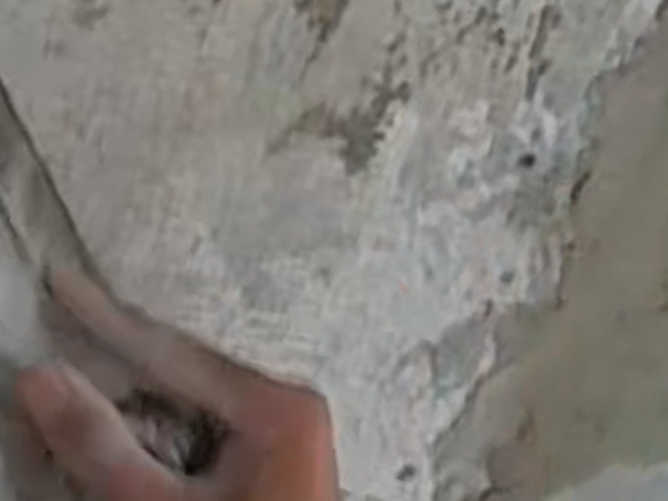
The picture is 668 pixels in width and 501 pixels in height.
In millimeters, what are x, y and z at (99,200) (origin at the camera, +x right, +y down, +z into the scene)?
(-74, -16, 435)

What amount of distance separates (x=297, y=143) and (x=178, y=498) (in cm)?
13.1

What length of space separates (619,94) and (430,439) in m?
0.166

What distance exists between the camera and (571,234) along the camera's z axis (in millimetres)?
554

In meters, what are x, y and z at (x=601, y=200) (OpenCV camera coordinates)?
(0.102, -0.019, 0.548)

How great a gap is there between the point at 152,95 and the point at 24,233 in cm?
5.8

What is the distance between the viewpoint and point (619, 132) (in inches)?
20.84

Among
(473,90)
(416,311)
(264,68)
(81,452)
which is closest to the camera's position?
(81,452)

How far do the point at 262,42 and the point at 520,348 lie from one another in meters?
0.206

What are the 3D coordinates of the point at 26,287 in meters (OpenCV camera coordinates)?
(-0.091, 0.011, 0.405)

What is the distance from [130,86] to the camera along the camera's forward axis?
417mm

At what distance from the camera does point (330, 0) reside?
1.430ft

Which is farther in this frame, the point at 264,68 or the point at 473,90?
the point at 473,90

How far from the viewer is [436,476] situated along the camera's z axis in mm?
606

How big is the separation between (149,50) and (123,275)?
82 millimetres

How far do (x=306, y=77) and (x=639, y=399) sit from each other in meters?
0.269

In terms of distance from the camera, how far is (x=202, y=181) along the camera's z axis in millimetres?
452

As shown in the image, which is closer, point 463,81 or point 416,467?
point 463,81

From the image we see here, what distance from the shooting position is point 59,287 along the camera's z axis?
1.363ft

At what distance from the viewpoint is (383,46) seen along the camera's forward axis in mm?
455

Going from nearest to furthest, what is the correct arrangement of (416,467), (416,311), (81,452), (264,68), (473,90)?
(81,452)
(264,68)
(473,90)
(416,311)
(416,467)

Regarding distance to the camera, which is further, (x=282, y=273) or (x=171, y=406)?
(x=282, y=273)

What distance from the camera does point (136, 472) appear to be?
1.275 feet
